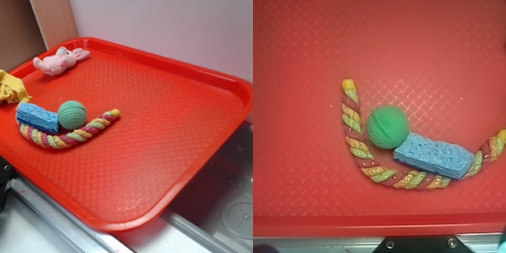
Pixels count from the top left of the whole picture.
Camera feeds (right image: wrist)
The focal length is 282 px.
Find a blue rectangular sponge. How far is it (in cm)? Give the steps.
Location: (434, 158)
Endpoints: (400, 145), (470, 166)
Apparent span = sqrt((470 - 400)**2 + (166 - 145)**2) = 73 px
Physical span ~ 6.9 cm
Depth = focal length * physical span / apparent span = 282 * 6.9 / 73 = 26.7 cm
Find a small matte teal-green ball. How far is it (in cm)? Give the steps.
Location: (387, 127)
Endpoints: (366, 127), (409, 127)
Apparent span = 409 - 366 = 43 px
Physical span ~ 4.0 cm
Depth = focal length * physical span / apparent span = 282 * 4.0 / 43 = 26.2 cm
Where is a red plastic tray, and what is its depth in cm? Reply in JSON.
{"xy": [277, 31], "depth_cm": 29.1}
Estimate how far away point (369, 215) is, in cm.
28.2
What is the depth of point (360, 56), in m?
0.293
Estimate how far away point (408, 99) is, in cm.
29.2
